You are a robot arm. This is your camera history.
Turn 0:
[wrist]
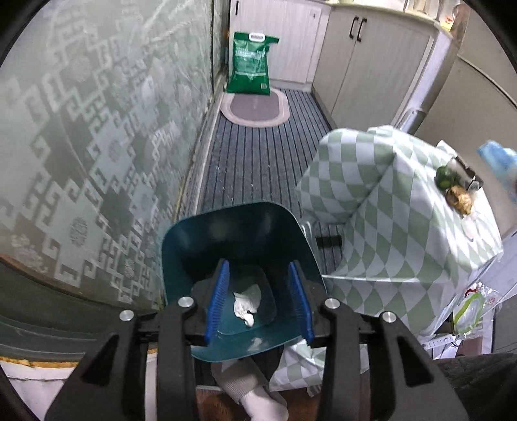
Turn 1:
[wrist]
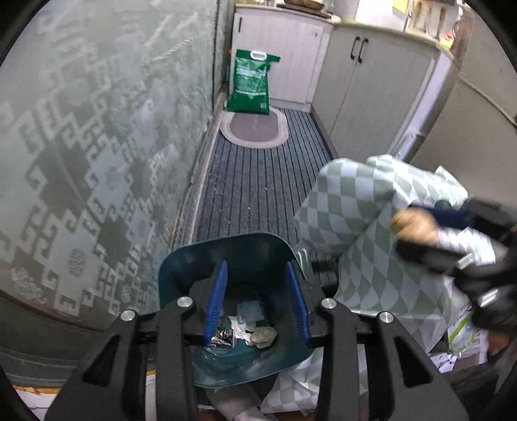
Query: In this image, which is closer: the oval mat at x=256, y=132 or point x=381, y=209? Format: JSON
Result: {"estimate": "point x=381, y=209"}
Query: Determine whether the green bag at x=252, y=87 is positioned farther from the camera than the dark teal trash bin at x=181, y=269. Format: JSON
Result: {"estimate": true}
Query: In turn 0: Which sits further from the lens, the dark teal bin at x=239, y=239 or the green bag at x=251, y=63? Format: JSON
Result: {"estimate": "green bag"}
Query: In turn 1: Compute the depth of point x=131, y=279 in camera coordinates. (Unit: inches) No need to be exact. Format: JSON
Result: {"estimate_in": 10}
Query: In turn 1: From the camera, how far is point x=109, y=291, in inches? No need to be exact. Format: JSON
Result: {"estimate_in": 7}
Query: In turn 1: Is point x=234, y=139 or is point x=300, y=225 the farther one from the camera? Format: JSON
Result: {"estimate": "point x=234, y=139"}
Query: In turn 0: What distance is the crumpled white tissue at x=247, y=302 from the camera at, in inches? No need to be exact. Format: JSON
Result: {"estimate_in": 19}
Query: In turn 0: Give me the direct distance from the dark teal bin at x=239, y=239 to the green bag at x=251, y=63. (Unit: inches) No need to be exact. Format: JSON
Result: {"estimate_in": 43}
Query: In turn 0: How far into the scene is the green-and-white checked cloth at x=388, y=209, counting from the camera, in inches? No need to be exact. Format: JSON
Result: {"estimate_in": 8}
